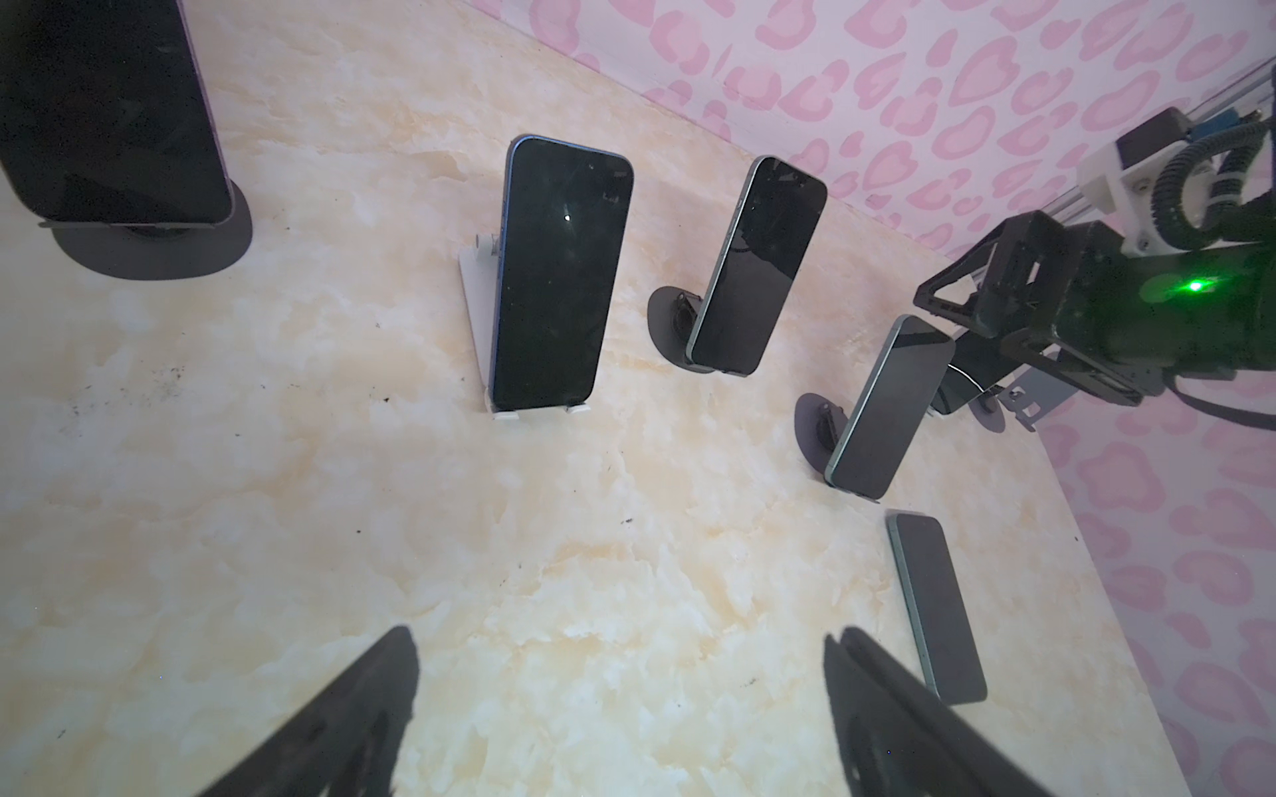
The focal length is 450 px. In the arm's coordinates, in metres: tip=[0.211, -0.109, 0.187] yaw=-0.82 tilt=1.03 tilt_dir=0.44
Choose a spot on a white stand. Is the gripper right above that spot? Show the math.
White stand: at (476, 258)
Spot straight below the gripper: (462, 657)
Gap right in the picture ≈ -0.029 m (as if seen from straight overhead; perspective puts the point's pixel right of the landing spot)
Gap up in the picture ≈ 0.240 m
Picture right, in the arm's axes = (cos(yaw), sin(yaw)) = (cos(-0.82), sin(-0.82)) = (0.682, -0.731)
Picture up, in the arm's axes = (-sin(yaw), cos(yaw)) = (0.731, 0.682)
Move = gap right × picture right + gap up × picture up = -0.029 × (0.682, -0.731) + 0.240 × (0.731, 0.682) = (0.156, 0.185) m
Goal = tip + move = (0.211, -0.109) + (0.156, 0.185) = (0.367, 0.076) m
Distance to move = √(0.156² + 0.185²) = 0.242 m
Lined up (within 0.02 m)? 0.242 ≥ 0.02, so no
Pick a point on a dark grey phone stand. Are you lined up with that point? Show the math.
Dark grey phone stand: at (670, 305)
Spot straight below the gripper: (462, 657)
Gap right in the picture ≈ 0.142 m
Gap up in the picture ≈ 0.262 m
Picture right, in the arm's axes = (cos(yaw), sin(yaw)) = (cos(-0.82), sin(-0.82)) = (0.682, -0.731)
Picture up, in the arm's axes = (-sin(yaw), cos(yaw)) = (0.731, 0.682)
Move = gap right × picture right + gap up × picture up = 0.142 × (0.682, -0.731) + 0.262 × (0.731, 0.682) = (0.288, 0.075) m
Goal = tip + move = (0.211, -0.109) + (0.288, 0.075) = (0.499, -0.034) m
Distance to move = √(0.288² + 0.075²) = 0.298 m
Lined up (within 0.02 m)? 0.298 ≥ 0.02, so no
